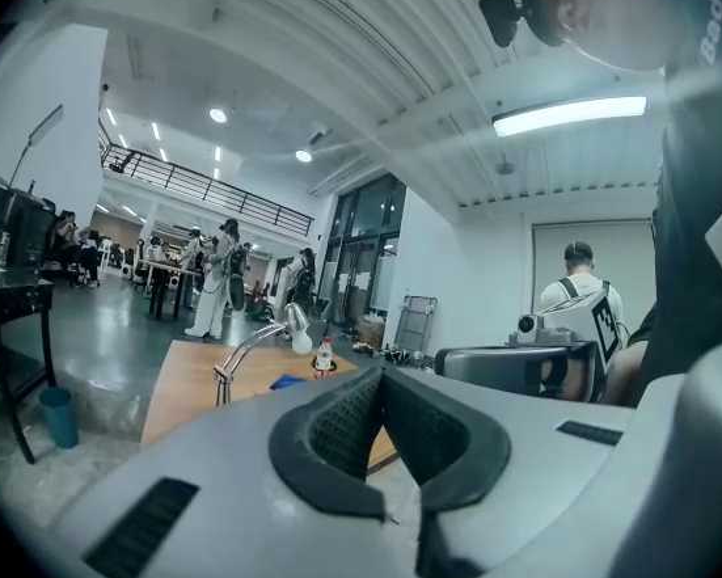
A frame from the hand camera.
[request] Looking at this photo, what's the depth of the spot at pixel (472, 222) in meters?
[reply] The camera is 2.69 meters from the spot at pixel (472, 222).
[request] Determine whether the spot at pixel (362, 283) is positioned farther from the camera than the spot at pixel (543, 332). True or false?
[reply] true
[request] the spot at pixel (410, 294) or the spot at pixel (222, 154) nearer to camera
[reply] Going with the spot at pixel (410, 294).
